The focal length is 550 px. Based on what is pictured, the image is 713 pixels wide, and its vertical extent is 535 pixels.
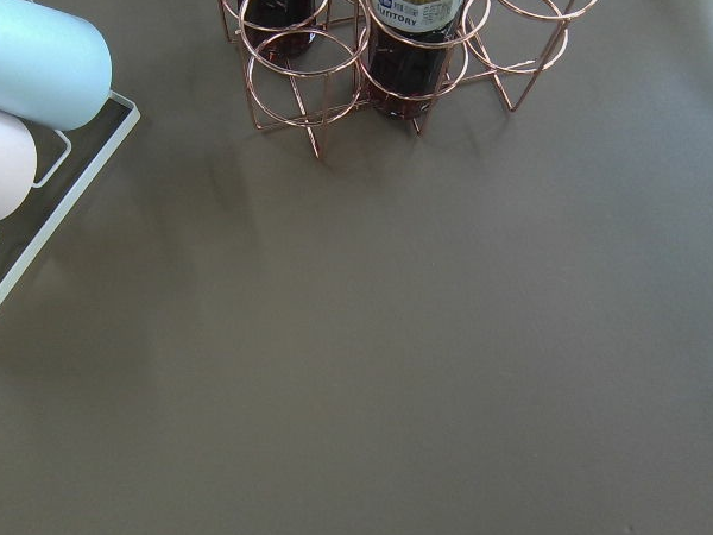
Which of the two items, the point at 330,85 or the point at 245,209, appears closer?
the point at 245,209

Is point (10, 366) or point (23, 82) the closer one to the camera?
point (23, 82)

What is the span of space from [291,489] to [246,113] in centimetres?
30.0

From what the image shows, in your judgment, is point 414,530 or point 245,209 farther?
point 245,209

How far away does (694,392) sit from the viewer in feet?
1.41

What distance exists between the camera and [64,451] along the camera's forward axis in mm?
374

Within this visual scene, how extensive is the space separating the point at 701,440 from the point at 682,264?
0.14 metres

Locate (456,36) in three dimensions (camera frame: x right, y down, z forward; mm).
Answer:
(72, -167, 402)

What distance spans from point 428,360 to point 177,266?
0.20 m

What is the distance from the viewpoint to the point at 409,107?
0.46 metres

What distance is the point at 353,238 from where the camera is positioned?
44.1 centimetres

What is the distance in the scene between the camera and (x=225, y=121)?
462mm

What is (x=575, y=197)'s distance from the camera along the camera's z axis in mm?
470

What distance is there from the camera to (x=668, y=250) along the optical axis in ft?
1.52

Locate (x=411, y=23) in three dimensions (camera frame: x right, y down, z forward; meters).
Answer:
(0.036, -0.161, 0.366)

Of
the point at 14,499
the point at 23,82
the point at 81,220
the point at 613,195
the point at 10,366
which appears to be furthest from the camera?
the point at 613,195

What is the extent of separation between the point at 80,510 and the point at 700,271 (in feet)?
1.66

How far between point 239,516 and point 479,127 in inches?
14.25

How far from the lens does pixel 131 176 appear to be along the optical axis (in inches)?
17.32

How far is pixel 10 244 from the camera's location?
0.41m

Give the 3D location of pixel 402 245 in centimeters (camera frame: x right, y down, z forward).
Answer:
(3.7, -1.8, 44.3)

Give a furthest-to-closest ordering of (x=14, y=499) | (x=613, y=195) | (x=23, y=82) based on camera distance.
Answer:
(x=613, y=195), (x=14, y=499), (x=23, y=82)

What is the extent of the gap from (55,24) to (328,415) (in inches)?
12.07
